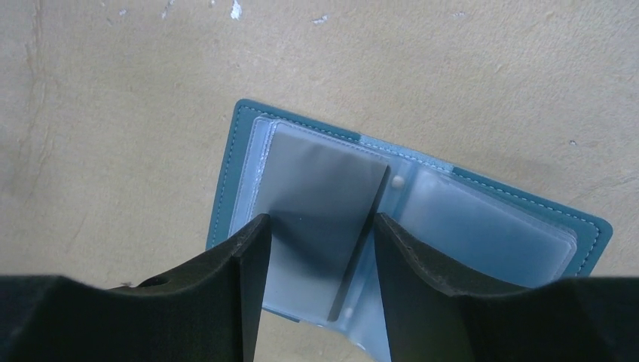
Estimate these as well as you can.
Input: Distance of the surface at (179, 221) from the lens? Report lengths in centimetres. Roughly is fine.
Output: 17
Input: Distance of the surface at (389, 59) from the lens? Report lengths in centimetres. Roughly is fine.
Output: 14
Input: Distance of the surface at (281, 90) from the lens? Report lengths in centimetres. Roughly is fine.
Output: 15
Input: Distance of the surface at (114, 248) from the lens? Report lengths in centimetres. Roughly is fine.
Output: 18
Input: Distance of the surface at (453, 293) from the lens? Report lengths in centimetres. Roughly is fine.
Output: 6
Input: Distance of the surface at (351, 327) from the lens? Report lengths in centimetres. Roughly is fine.
Output: 17
